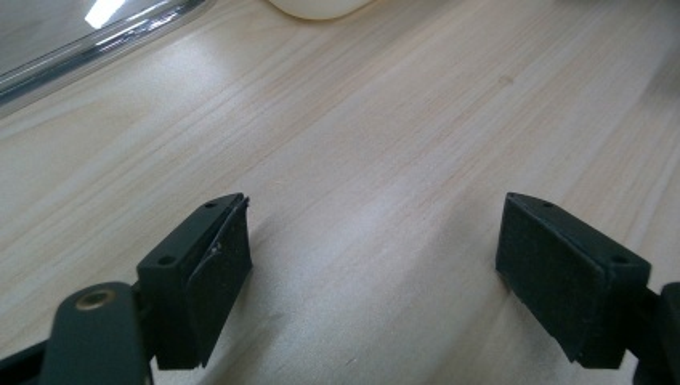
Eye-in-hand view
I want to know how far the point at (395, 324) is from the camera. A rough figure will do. 10 cm.
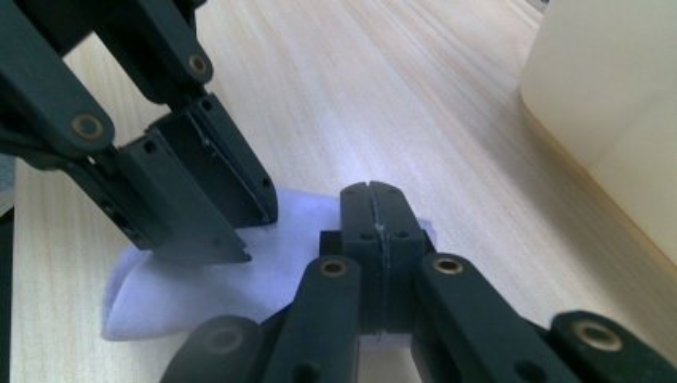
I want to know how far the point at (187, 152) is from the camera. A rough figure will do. 9 cm.
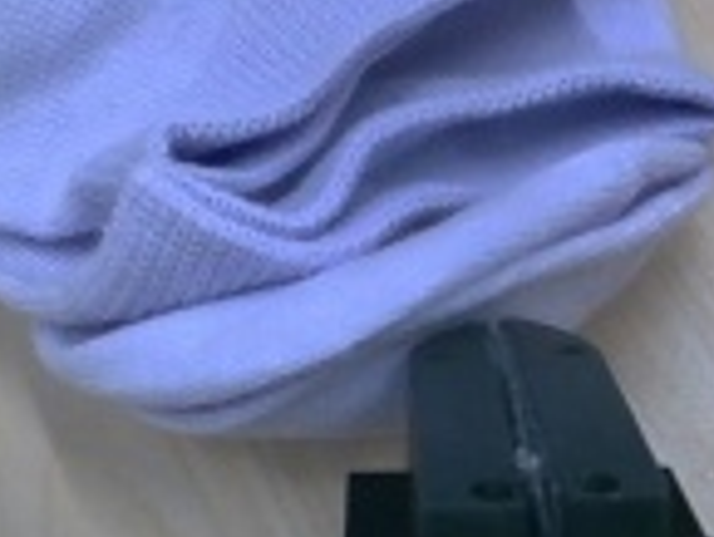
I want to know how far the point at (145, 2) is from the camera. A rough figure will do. 10 cm.
